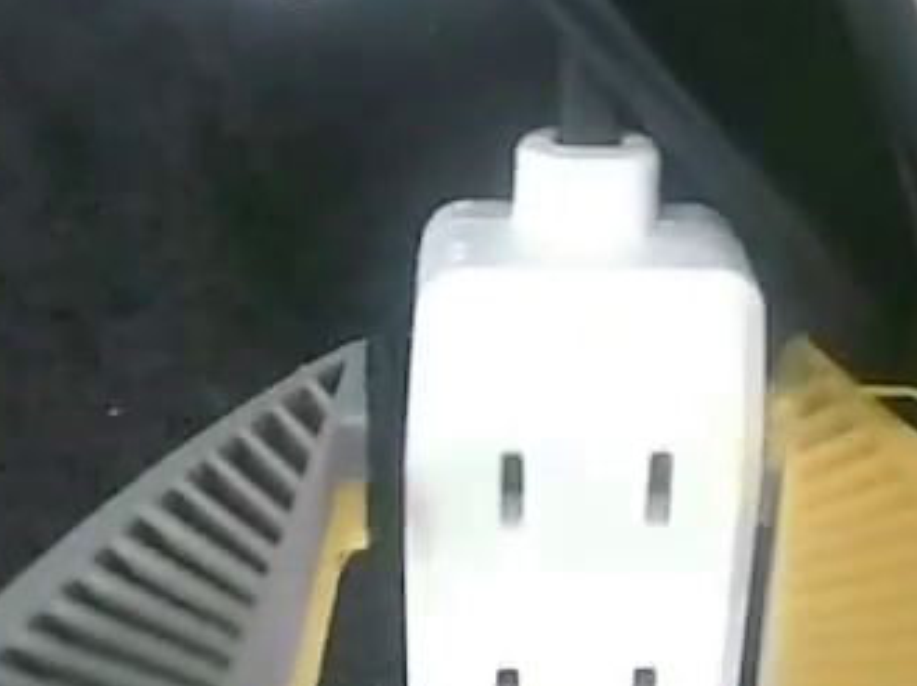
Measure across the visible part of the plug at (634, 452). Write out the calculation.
True span ≈ 3.1 cm
Opposite edges: (408, 446), (759, 456)
Apparent span = √((759 - 408)² + (456 - 446)²) = 351 px
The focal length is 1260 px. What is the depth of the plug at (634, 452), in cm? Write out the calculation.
Distance = focal length · true span / apparent span = 1260 · 3.1 / 351 = 11.1 cm
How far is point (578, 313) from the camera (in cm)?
11.1
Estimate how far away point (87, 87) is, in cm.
11.2
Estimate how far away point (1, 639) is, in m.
0.09
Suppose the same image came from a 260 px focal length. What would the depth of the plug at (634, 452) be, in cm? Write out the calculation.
Distance = focal length · true span / apparent span = 260 · 3.1 / 351 = 2.3 cm
